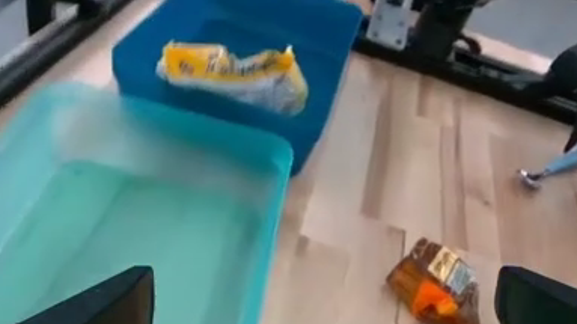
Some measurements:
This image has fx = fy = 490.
Tell me the distance from the camera to the point at 95,198. Use inches.

It's roughly 14.5 in from the lens.

From this vantage point, how far off is the point at 115,162? Use inches.

Approximately 15.6 in.

How far into the scene is the point at 58,323, counting from the camera? Use inches.

Approximately 2.9 in.

Please tell me the depth of the point at 175,195 as seen from the camera. Use inches.

15.3 in from the camera.

Need depth of the point at 372,112 from the camera. Use inches.

I'd say 21.5 in.

Need the farther of the point at 428,83 and the point at 279,315 from the camera.

The point at 428,83 is deeper.

dist the point at 279,315 to the point at 372,112? Use inches.

Roughly 11.2 in.

Give me the direct distance from the point at 95,198 to the point at 58,323. Use inches.

Around 12.4 in.

